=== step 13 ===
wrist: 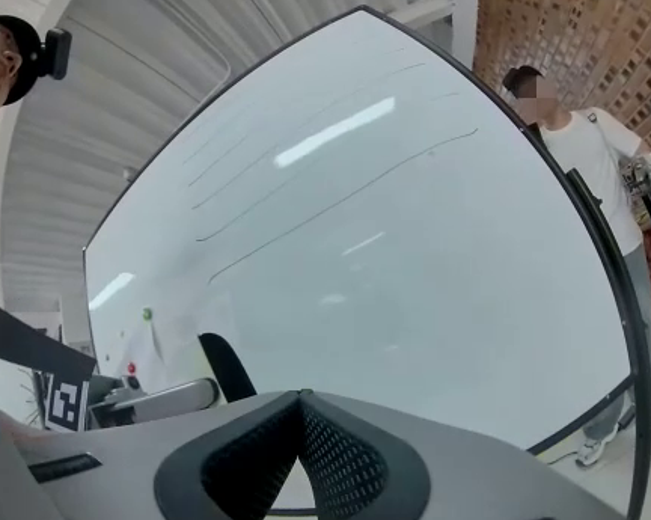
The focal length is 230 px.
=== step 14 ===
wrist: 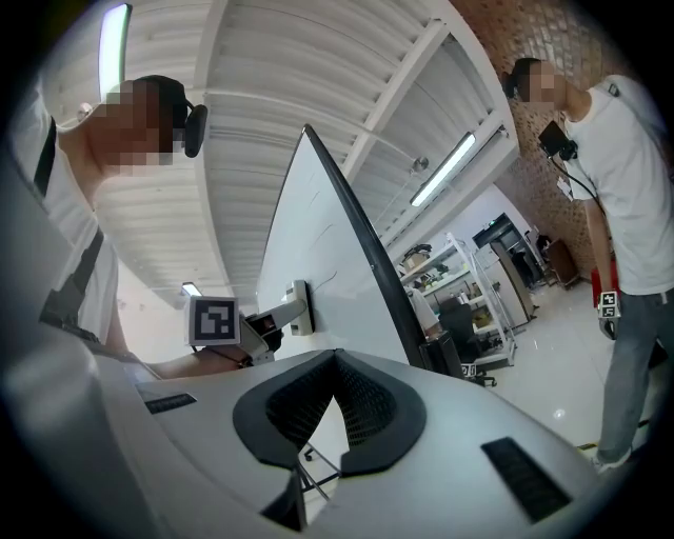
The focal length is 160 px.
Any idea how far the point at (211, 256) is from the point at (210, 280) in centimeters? The actual distance between the point at (211, 256) and the point at (210, 280) is close to 92.6 centimetres.
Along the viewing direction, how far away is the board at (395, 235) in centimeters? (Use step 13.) Looking through the camera, the board at (395, 235) is about 34.1 centimetres away.
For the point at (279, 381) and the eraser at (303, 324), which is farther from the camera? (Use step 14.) Between the point at (279, 381) and the eraser at (303, 324), the more distant from the lens is the eraser at (303, 324).
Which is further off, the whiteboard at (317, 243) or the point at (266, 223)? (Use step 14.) Measured from the camera, the farther of the whiteboard at (317, 243) and the point at (266, 223) is the point at (266, 223).
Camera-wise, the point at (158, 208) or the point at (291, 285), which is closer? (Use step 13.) The point at (158, 208) and the point at (291, 285) differ in depth, and the closer of them is the point at (291, 285).
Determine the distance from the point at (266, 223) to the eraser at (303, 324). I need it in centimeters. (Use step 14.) In the real scene, the point at (266, 223) and the eraser at (303, 324) are separated by 256.5 centimetres, point to point.
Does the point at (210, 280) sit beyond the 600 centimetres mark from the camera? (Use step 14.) nope
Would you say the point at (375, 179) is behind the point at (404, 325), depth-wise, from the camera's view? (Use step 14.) yep
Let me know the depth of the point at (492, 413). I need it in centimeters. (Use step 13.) The depth of the point at (492, 413) is 23.4 centimetres.
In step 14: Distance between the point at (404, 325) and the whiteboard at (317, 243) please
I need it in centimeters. The point at (404, 325) and the whiteboard at (317, 243) sit about 24.4 centimetres from each other.
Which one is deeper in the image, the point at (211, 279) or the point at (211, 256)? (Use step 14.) Between the point at (211, 256) and the point at (211, 279), the one lying at greater depth is the point at (211, 279).
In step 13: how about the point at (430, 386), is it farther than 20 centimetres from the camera yep
